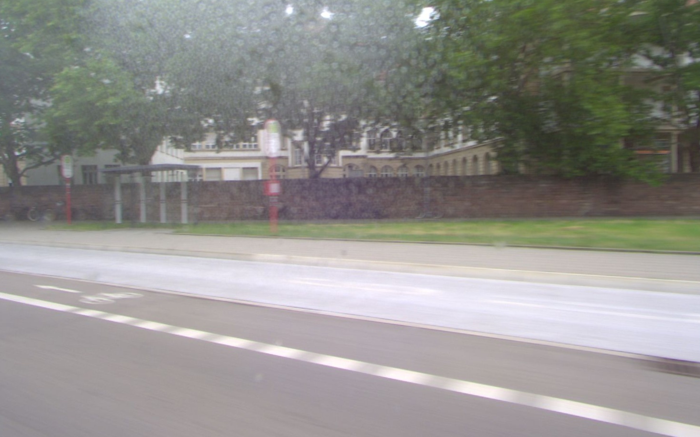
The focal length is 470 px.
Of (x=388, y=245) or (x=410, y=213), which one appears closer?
(x=388, y=245)

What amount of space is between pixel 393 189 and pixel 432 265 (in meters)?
17.7

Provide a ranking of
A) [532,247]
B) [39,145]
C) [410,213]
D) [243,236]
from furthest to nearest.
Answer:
[39,145]
[410,213]
[243,236]
[532,247]

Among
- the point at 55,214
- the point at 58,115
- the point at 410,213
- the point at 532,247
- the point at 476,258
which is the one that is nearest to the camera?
the point at 476,258

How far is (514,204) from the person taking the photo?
87.4ft

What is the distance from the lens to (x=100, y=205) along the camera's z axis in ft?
94.8

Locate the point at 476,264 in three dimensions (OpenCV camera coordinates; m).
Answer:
(2.43, 0.84, 9.23)

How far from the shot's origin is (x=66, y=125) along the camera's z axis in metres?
23.2

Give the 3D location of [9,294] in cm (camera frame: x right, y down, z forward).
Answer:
(-592, 127, 794)

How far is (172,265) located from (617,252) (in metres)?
9.88

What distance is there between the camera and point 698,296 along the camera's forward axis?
23.2ft

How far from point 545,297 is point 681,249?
4.55m

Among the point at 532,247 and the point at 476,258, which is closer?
the point at 476,258

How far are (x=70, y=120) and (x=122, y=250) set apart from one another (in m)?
11.3

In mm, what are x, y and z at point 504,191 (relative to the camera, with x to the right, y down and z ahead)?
(8564, -1444, 26564)

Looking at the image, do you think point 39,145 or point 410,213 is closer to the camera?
point 410,213

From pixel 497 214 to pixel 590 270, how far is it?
18.9m

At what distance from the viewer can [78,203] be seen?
29.3m

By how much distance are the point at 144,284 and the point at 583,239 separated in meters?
9.96

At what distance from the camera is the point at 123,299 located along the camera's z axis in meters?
7.54

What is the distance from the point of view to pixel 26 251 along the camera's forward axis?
14.5 metres

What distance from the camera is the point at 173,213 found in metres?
28.1

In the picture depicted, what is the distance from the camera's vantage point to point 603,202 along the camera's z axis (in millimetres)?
26838
